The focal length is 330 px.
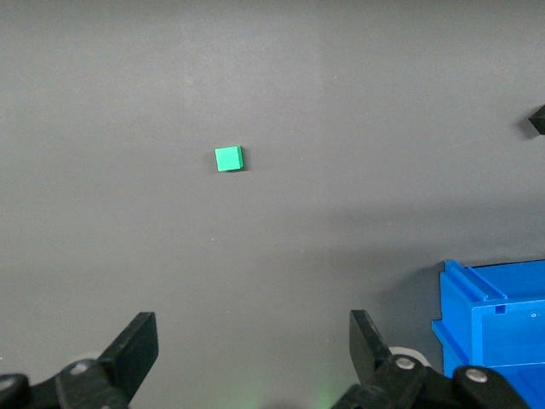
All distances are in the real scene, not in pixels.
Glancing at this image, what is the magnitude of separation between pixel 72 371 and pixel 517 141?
0.630 m

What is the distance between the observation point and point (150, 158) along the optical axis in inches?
22.18

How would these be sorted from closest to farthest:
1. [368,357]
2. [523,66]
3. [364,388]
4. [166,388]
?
[364,388]
[368,357]
[523,66]
[166,388]

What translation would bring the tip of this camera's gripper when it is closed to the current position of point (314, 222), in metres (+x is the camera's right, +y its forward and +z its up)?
(0.078, 0.404, 0.037)

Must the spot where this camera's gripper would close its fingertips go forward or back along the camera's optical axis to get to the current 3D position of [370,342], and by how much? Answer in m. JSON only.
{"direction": "back", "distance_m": 0.044}

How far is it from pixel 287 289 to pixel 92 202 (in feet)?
1.257

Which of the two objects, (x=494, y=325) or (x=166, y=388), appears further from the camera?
(x=166, y=388)

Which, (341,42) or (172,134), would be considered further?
(172,134)

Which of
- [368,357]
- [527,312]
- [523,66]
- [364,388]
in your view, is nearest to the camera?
[364,388]

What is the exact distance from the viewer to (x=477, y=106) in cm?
51.0

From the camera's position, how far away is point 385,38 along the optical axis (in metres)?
0.499

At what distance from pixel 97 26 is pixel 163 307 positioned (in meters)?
0.493

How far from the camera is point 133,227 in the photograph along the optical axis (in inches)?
23.33

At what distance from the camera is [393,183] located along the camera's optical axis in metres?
0.545

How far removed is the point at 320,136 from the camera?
1.760 feet

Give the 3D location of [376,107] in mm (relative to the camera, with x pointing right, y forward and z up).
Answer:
(161, 521, 159)

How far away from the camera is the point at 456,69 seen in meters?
0.501

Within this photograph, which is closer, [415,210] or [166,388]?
[415,210]

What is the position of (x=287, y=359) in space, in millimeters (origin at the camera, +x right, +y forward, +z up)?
(23, 630, -289)

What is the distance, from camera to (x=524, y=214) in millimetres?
542

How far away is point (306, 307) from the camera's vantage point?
60.4 centimetres

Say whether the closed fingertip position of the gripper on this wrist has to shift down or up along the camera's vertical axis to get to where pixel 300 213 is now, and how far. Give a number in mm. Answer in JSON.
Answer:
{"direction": "up", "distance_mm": 53}

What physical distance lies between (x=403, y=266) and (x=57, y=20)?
700 mm

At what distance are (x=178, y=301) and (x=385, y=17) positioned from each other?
591mm

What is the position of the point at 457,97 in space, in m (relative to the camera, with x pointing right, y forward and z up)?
(0.284, 0.510, 0.172)

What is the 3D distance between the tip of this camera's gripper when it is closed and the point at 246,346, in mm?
510

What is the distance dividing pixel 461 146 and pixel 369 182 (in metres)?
0.156
